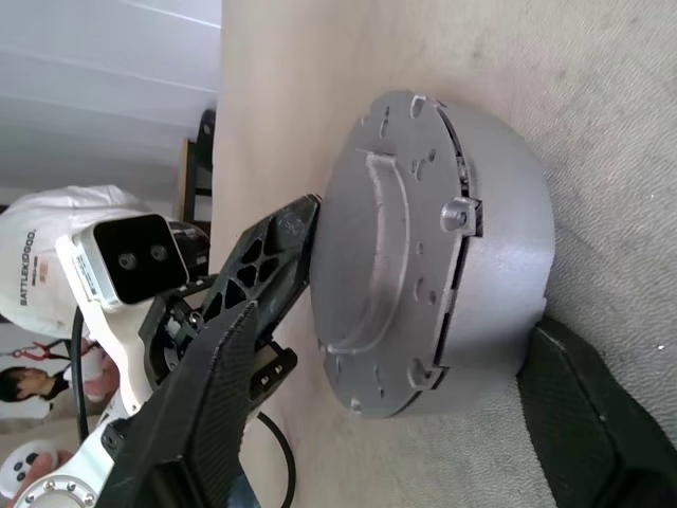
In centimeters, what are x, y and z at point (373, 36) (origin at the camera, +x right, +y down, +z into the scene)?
(1.8, -9.7, 18.5)

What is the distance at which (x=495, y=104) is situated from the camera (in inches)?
4.53

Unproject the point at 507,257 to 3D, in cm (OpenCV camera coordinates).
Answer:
(3.3, 0.1, 7.9)

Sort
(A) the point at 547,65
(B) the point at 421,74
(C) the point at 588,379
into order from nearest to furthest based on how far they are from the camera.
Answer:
(C) the point at 588,379
(A) the point at 547,65
(B) the point at 421,74

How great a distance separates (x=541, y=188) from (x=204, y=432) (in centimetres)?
7.9

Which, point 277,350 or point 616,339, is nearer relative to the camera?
point 616,339

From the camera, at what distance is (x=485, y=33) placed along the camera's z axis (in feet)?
0.396

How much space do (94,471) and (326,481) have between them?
11.2 cm

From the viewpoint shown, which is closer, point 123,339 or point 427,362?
point 427,362

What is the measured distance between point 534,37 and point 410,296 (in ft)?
0.243

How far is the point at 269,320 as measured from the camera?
0.159 metres

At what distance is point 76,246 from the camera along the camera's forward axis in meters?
0.173

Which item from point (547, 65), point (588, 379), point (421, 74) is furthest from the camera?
point (421, 74)

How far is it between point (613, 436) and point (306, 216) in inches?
4.35

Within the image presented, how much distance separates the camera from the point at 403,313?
3.61 inches

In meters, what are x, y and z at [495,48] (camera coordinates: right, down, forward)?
(0.046, -0.058, 0.117)

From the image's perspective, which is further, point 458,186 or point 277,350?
point 277,350

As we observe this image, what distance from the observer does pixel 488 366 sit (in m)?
0.086

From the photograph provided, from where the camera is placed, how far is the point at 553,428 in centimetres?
7.7

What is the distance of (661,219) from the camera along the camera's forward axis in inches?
3.04

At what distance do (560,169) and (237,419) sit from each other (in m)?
0.089

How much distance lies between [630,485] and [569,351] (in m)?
0.021

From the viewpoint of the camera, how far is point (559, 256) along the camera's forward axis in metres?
0.094
